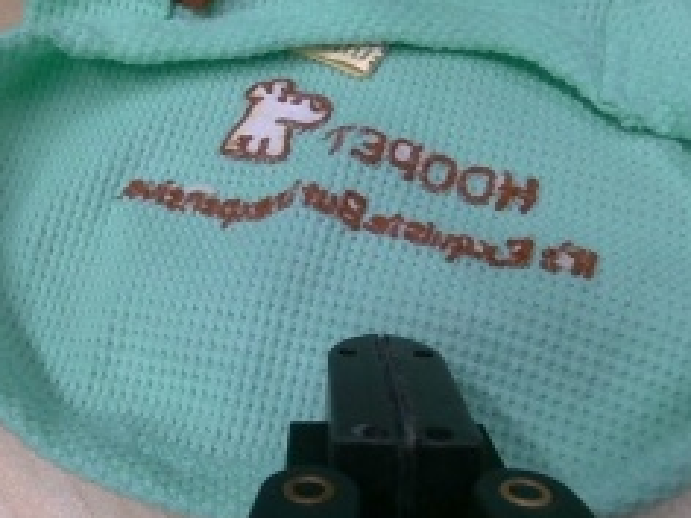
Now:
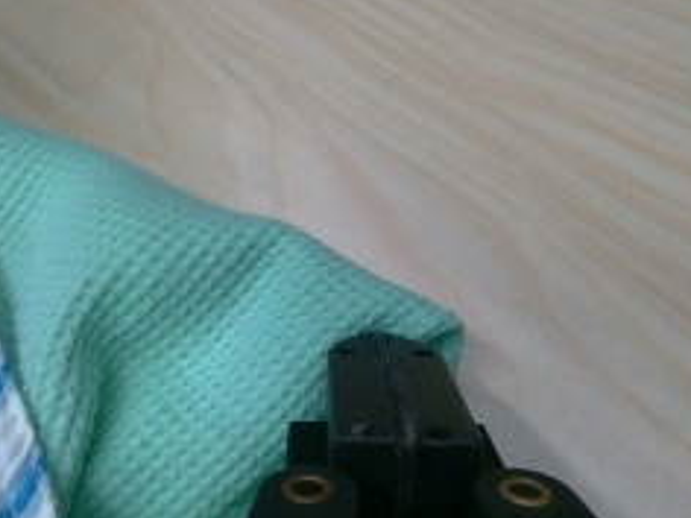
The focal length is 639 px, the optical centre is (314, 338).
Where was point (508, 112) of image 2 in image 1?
out of view
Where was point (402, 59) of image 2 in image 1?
out of view
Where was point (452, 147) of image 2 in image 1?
out of view
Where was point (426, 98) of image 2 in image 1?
out of view
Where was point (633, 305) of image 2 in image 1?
out of view
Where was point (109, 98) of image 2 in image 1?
out of view
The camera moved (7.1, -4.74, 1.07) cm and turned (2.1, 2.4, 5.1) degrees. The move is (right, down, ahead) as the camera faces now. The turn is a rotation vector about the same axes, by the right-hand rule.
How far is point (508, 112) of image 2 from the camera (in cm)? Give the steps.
Same point in image 1: out of view, so can't triangulate
Estimated depth ≈ 14.2 cm
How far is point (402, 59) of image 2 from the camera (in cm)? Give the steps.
Same point in image 1: out of view, so can't triangulate
Estimated depth ≈ 15.1 cm
